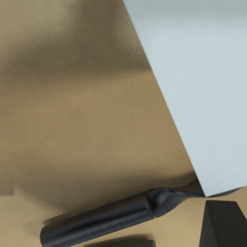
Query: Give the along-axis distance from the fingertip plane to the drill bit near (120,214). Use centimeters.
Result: 1.2 centimeters.
